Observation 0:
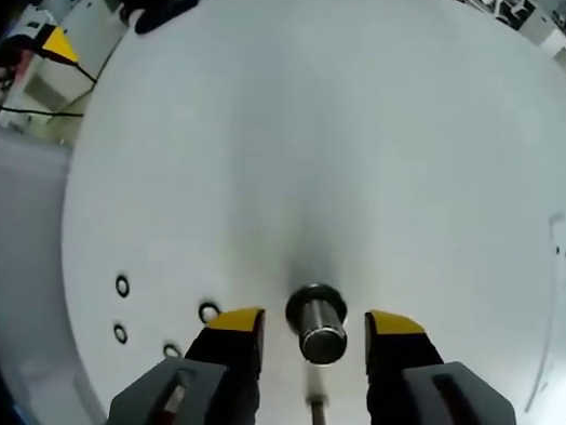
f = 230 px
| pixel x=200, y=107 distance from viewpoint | 6.9 inches |
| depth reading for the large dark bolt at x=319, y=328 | 3.0 inches |
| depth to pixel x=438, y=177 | 5.7 inches |
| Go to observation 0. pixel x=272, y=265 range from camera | 5.7 inches |
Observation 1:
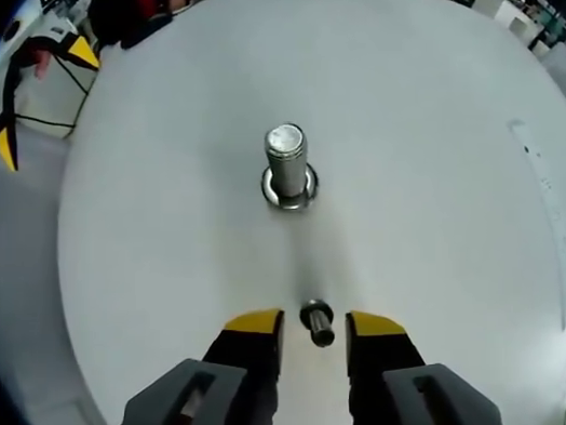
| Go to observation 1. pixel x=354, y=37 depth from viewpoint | 8.3 inches |
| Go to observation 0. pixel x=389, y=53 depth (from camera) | 6.7 inches |
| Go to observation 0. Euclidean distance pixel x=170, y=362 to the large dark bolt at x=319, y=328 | 2.2 inches |
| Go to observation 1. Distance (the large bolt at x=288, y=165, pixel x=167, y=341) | 5.9 inches |
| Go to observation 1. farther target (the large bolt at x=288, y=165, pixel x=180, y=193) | pixel x=180, y=193 |
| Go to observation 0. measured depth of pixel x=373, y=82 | 6.5 inches |
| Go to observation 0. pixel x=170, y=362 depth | 2.4 inches |
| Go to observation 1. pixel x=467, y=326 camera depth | 4.6 inches |
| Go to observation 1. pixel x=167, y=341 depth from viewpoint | 5.3 inches |
